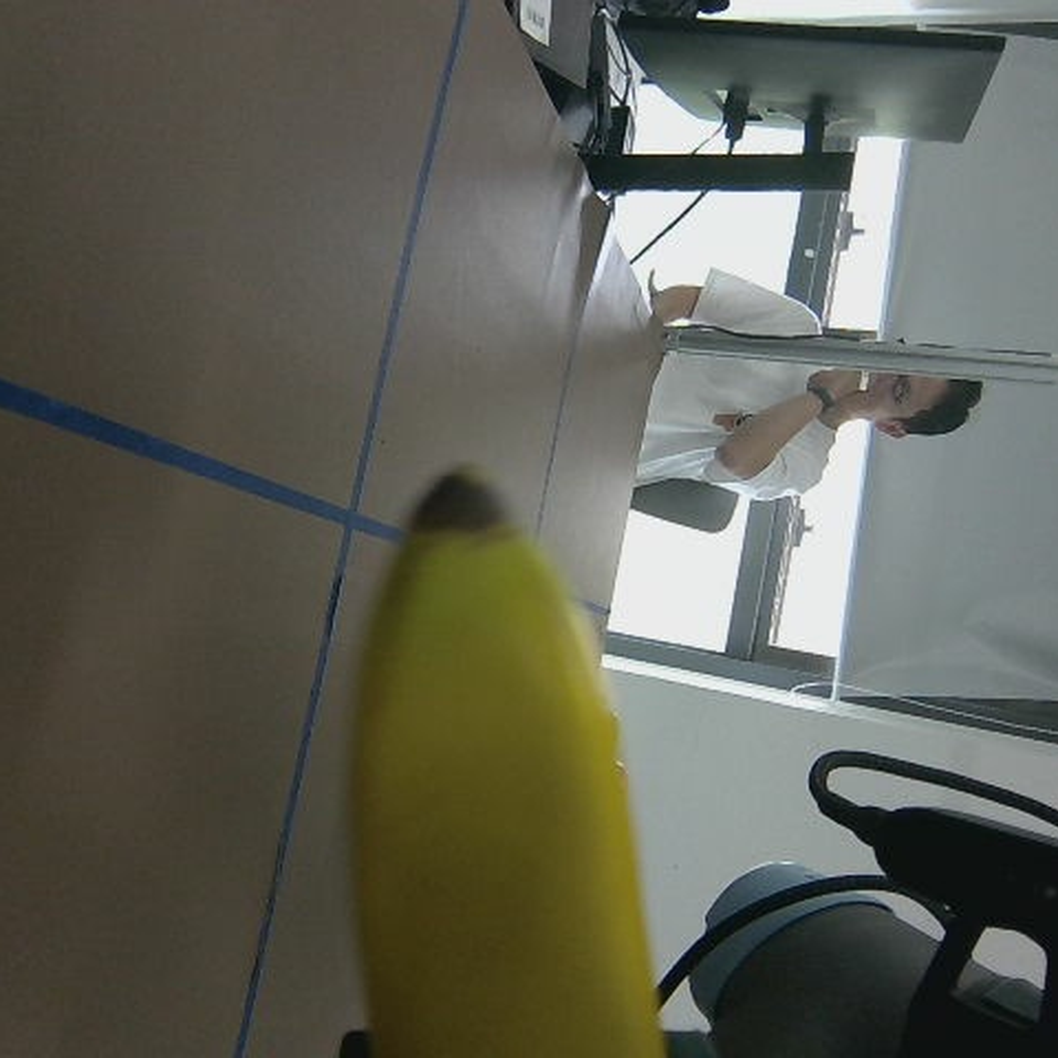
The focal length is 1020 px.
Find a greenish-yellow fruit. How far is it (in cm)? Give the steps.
Pixel: (503, 937)
Endpoints: (356, 788), (616, 758)
Apparent span = sqrt((616 - 356)^2 + (788 - 758)^2) = 262 px
Real span ≈ 3.3 cm
Depth = focal length * real span / apparent span = 1020 * 3.3 / 262 = 12.8 cm
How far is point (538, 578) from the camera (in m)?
0.124
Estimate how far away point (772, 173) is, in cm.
112.8
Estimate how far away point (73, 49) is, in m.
0.387
